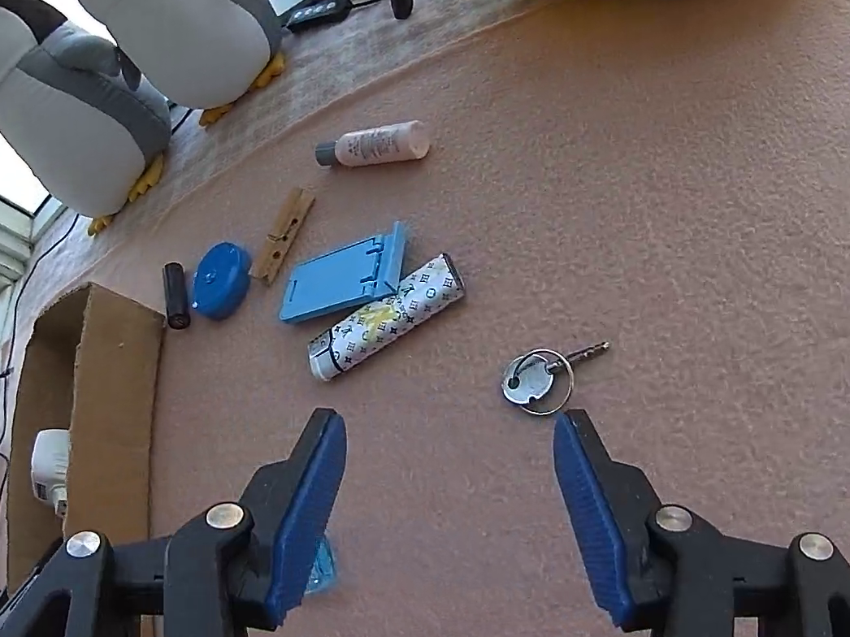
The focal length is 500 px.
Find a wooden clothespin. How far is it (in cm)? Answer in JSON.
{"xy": [298, 201], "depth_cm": 28.2}
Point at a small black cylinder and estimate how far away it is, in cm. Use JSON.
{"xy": [176, 288], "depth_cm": 31.6}
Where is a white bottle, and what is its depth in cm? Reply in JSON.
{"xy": [397, 142], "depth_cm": 24.9}
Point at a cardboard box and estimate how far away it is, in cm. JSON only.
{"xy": [90, 362], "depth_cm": 25.3}
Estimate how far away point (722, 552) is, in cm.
6.0
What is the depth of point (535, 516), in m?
0.169
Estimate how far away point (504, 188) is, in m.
0.230
